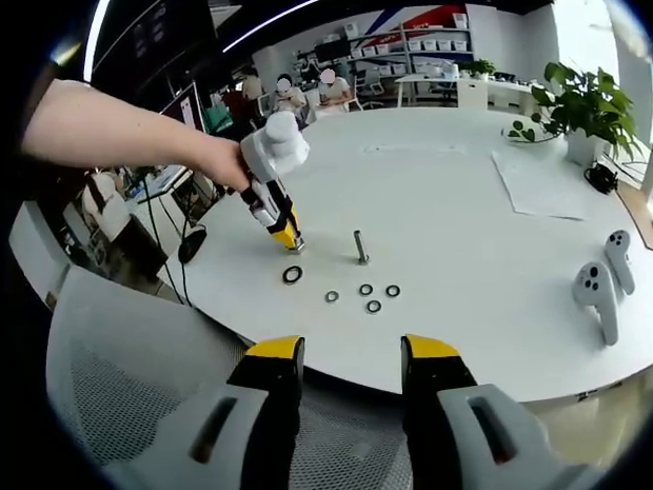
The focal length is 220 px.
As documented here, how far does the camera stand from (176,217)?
166.1 cm

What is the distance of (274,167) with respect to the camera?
0.821 ft

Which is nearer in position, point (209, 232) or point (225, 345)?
point (225, 345)

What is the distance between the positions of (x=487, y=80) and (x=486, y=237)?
3.442 meters

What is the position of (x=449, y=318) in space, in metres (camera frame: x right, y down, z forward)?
(0.146, 0.091, 0.229)

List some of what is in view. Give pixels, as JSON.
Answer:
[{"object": "mesh chair", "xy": [138, 411]}]

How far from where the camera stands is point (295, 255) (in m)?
0.389

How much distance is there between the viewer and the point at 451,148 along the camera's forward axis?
51.7cm

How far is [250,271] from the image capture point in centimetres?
39.7

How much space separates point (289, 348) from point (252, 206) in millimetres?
231

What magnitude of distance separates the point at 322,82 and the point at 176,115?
2.381m

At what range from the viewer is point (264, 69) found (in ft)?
13.256

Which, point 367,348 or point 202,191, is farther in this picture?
point 202,191

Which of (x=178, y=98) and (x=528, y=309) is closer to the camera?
(x=528, y=309)

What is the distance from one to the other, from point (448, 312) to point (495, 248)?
0.138m

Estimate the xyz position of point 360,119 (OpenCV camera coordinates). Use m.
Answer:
(0.152, -0.592, 0.920)

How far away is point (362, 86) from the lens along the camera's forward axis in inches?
162.38

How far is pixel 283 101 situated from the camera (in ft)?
8.615
